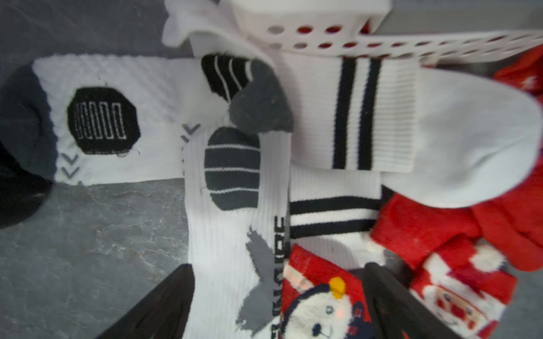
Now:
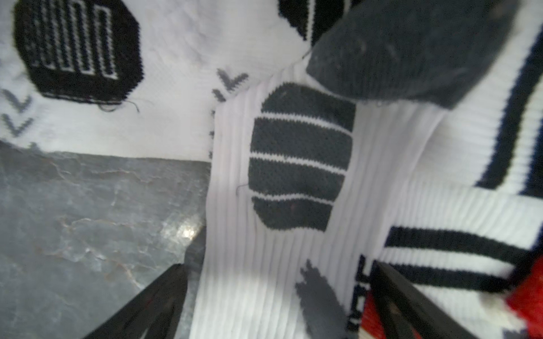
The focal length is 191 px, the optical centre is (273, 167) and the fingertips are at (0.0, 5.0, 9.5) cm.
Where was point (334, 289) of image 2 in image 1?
[266, 241]
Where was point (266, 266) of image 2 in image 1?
[225, 235]
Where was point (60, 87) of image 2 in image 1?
[95, 148]
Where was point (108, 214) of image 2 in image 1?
[125, 220]
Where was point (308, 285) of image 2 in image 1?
[253, 242]
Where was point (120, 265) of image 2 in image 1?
[135, 252]
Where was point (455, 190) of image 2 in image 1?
[329, 173]
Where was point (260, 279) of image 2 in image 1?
[223, 245]
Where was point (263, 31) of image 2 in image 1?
[205, 100]
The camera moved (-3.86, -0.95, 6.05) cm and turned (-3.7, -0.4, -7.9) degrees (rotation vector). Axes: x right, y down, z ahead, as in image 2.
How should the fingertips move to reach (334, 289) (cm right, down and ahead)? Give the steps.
Same point in image 1: (266, 241)
Lens distortion: small
Corrected for the turn = (266, 241) rotated by (3.7, 0.4, 7.9) degrees = (258, 226)
Parallax in x = 258 - 334 = -76 px
Pixels from centre = 258 - 273 = -15 px
Depth = (focal length * move right - pixels from centre * move ahead) / parallax = (191 * (-3.86) - (-15) * 6.05) / (-76) = (-737.26 - (-90.75)) / (-76) = -646.51 / (-76) = 8.5 cm
Right of the camera ~ 2.7 cm
Down from the camera ~ 5.1 cm
From the fingertips = (right, down, depth) - fingertips = (2.7, 5.1, 8.5) - (0.0, 5.0, 9.5) = (2.7, 0.1, -1.0) cm
Between the fingers? maybe
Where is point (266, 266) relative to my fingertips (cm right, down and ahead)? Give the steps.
Same point in image 1: (225, 235)
Lens distortion: small
Corrected for the turn = (225, 235) rotated by (3.7, 0.4, 7.9) degrees = (219, 214)
Parallax in y = 214 - 266 = -52 px
Pixels from centre = 214 - 167 = 47 px
Depth = (focal length * move down - pixels from centre * move ahead) / parallax = (191 * (-0.95) - 47 * 6.05) / (-52) = (-181.45 - 284.35) / (-52) = -465.8 / (-52) = 9.0 cm
Right of the camera ~ -0.4 cm
Down from the camera ~ 4.3 cm
From the fingertips = (right, down, depth) - fingertips = (-0.4, 4.3, 9.0) - (0.0, 5.0, 9.5) = (-0.4, -0.7, -0.5) cm
Between the fingers? yes
